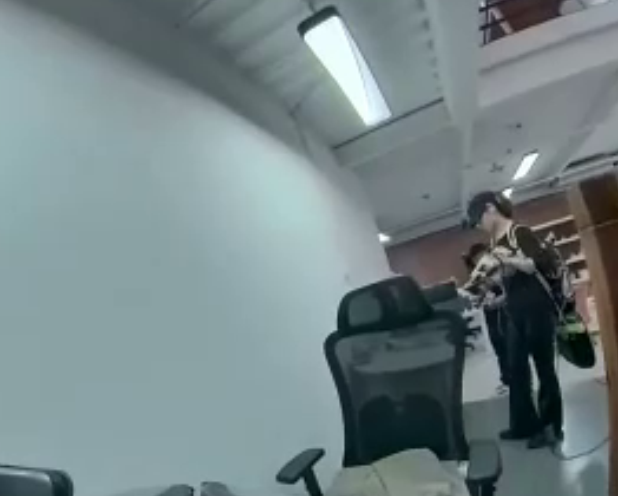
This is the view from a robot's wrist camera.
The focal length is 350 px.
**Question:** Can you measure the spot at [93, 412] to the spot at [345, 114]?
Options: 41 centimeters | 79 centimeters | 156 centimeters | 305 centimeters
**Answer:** 305 centimeters

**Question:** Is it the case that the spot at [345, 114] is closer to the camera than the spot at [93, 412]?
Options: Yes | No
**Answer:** No

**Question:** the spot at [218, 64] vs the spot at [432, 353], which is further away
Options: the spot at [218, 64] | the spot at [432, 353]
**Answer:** the spot at [218, 64]

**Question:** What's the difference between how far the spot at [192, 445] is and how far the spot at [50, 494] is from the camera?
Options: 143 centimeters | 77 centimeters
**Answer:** 77 centimeters

